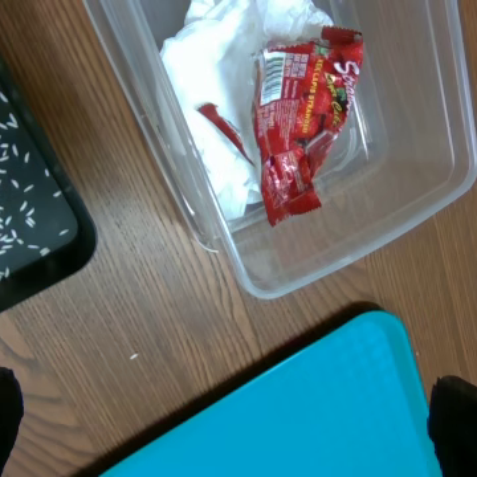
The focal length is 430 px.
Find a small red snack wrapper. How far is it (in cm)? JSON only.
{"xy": [309, 72], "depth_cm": 26.7}
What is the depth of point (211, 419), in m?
0.377
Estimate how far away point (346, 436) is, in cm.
44.3
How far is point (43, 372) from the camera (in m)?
0.318
